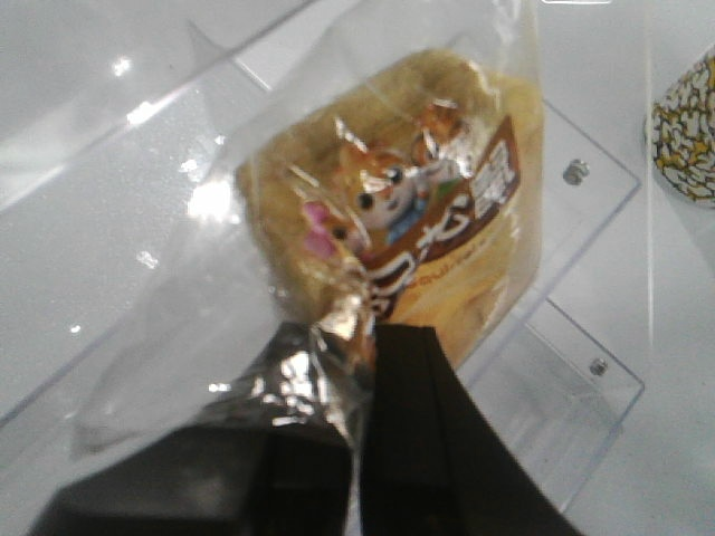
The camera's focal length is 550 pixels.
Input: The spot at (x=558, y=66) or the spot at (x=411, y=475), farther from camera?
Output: Looks like the spot at (x=558, y=66).
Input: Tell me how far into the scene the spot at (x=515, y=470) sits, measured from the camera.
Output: The camera is 75 millimeters from the spot at (x=515, y=470).
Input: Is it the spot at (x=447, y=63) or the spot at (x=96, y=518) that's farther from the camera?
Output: It would be the spot at (x=447, y=63).
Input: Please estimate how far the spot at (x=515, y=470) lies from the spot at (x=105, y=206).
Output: ~258 millimeters
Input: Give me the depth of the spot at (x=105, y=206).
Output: The depth is 280 millimeters.
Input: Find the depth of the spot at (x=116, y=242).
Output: About 274 millimeters from the camera.
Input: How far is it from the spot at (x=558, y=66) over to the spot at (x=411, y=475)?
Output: I'd say 345 millimeters.
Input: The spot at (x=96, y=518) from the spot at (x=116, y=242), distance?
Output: Estimated: 234 millimeters.
